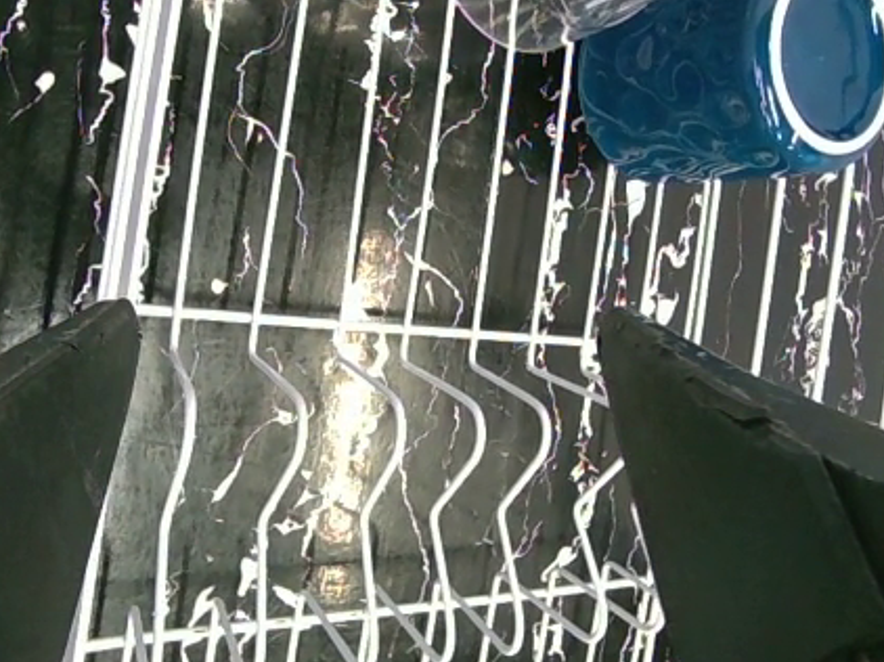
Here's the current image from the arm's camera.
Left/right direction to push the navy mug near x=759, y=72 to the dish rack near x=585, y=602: left.
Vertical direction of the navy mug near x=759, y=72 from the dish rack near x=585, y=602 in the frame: up
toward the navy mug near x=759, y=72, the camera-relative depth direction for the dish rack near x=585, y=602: closer
